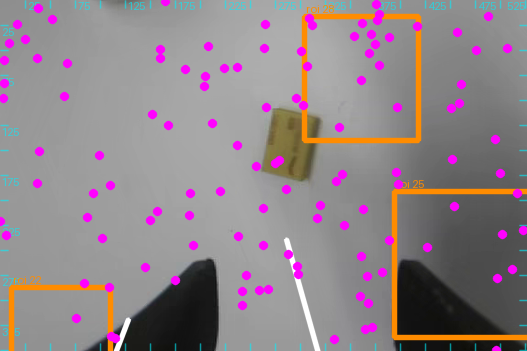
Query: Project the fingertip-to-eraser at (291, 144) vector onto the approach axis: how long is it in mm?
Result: 104
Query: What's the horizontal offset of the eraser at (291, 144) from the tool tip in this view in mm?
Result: 4 left
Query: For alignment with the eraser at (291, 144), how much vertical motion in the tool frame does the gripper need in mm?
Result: 12 up
